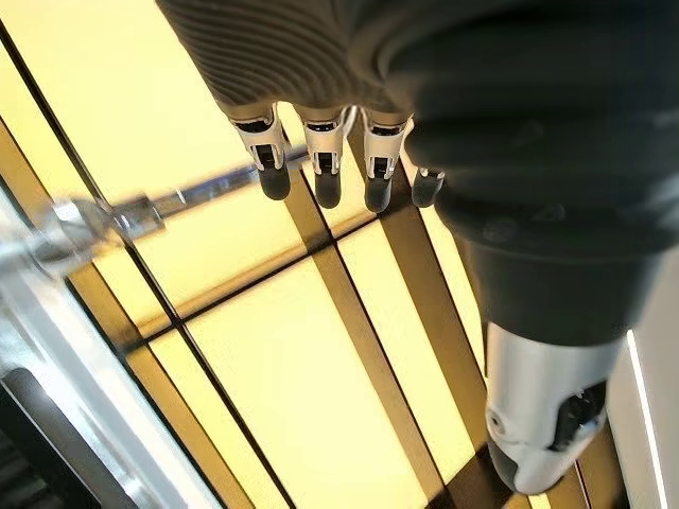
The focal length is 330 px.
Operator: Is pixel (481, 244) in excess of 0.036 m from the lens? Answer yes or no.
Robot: yes
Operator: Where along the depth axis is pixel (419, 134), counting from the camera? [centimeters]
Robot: 6.3 cm or so.
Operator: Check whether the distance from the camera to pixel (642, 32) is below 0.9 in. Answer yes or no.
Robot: no
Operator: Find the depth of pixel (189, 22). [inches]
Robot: Around 2.8 in.
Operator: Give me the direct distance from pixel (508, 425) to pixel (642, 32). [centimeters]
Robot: 7.7 cm
